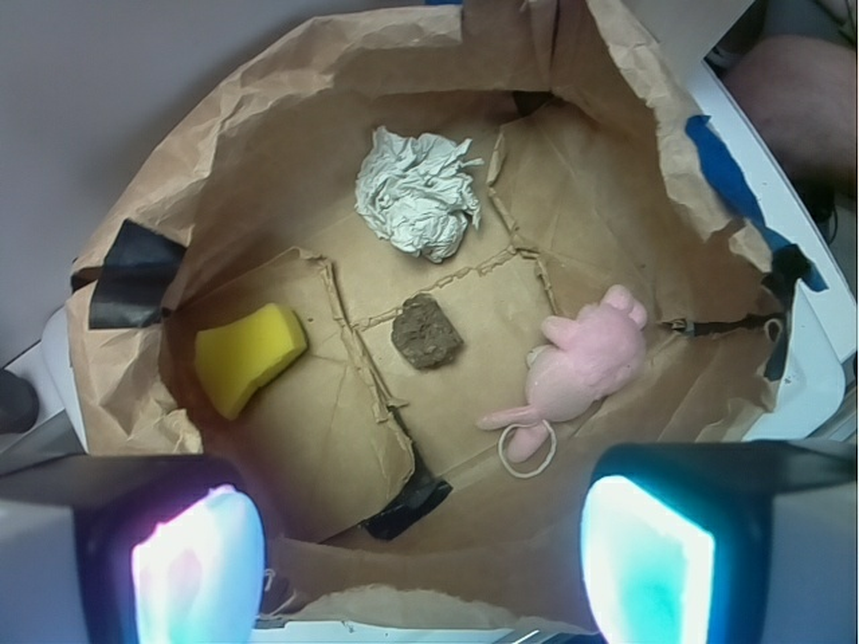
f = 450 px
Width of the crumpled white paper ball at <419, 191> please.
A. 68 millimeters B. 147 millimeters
A
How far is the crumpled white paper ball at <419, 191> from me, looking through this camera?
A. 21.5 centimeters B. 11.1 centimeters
A
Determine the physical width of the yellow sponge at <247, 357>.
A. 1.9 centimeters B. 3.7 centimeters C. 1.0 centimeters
B
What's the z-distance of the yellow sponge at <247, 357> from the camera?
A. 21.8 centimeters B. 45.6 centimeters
A
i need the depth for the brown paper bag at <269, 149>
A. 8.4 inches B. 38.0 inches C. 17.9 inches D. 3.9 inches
A
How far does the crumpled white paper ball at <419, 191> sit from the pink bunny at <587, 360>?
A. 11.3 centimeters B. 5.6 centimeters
A
